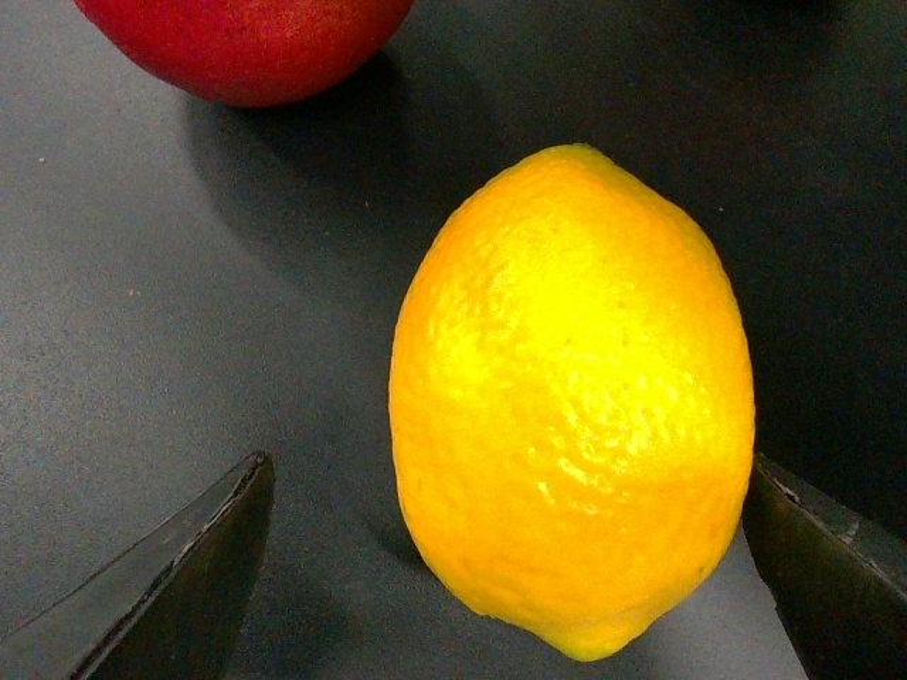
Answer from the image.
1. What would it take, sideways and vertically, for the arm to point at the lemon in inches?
right by 0.4 / up by 0.9
